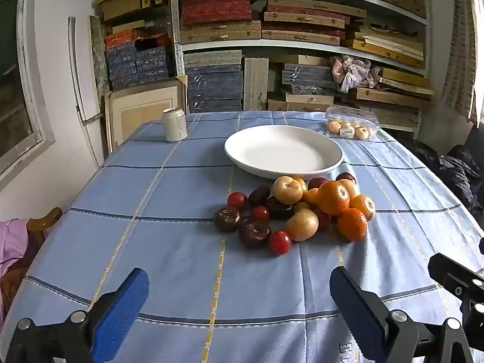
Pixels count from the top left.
Against the wrinkled dark fruit at (x=228, y=218), is the white plate at (x=272, y=152) nearer to or farther from the camera? Reply closer or farther. Answer: Farther
Would the small glossy red fruit at (x=278, y=243) be too wide to fit between fingers spread 5.3 cm apart? True or false? Answer: False
What is the depth of the small glossy red fruit at (x=278, y=243) relative to the white plate at (x=272, y=152), as seen from the camera: closer or farther? Answer: Closer
quick one: in the image, would the white plate at (x=272, y=152) go down or up to get to the wrinkled dark fruit at (x=228, y=218)? Answer: Down
Quick one: the wrinkled dark fruit at (x=228, y=218) narrower than 6.4 cm? True or false? Answer: True
Judging by the image, which way, down or up, should the small glossy red fruit at (x=278, y=243) go to reach the white plate at (x=272, y=152)? Answer: Up
